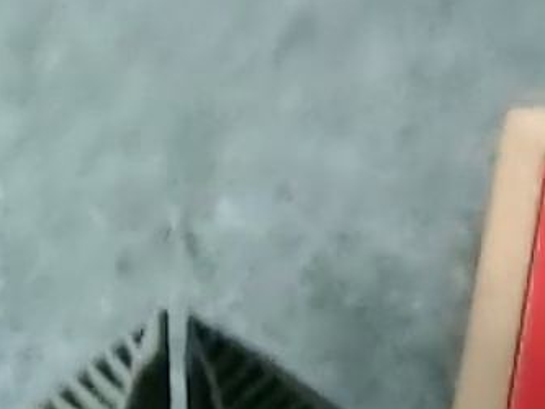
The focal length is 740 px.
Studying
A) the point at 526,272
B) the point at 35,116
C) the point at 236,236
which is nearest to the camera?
the point at 526,272

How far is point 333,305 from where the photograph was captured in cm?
16.1

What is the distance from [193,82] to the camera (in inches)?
7.94

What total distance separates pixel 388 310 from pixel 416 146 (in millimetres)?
40

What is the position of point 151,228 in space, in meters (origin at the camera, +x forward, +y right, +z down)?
(0.185, -0.031, 0.006)

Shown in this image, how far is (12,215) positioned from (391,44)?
0.362 ft

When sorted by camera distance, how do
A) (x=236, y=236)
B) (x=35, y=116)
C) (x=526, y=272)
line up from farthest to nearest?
(x=35, y=116)
(x=236, y=236)
(x=526, y=272)

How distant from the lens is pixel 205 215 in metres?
0.18

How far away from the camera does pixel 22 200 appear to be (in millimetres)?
203

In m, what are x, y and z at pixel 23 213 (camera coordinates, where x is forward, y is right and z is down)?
(0.200, -0.068, 0.002)

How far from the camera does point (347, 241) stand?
0.17 meters

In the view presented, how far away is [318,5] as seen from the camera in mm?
200

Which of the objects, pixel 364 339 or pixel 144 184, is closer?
pixel 364 339

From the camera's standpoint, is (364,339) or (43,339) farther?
(43,339)

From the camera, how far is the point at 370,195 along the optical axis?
0.17m

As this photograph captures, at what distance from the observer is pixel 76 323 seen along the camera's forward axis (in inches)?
7.05

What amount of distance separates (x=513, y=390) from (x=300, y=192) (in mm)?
65

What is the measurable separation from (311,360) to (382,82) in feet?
0.23

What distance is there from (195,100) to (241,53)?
18mm

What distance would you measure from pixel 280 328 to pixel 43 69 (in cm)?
11.5

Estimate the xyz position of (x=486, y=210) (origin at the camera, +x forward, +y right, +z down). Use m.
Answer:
(0.160, 0.046, 0.001)

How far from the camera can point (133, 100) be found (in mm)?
206

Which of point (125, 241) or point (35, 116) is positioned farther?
point (35, 116)
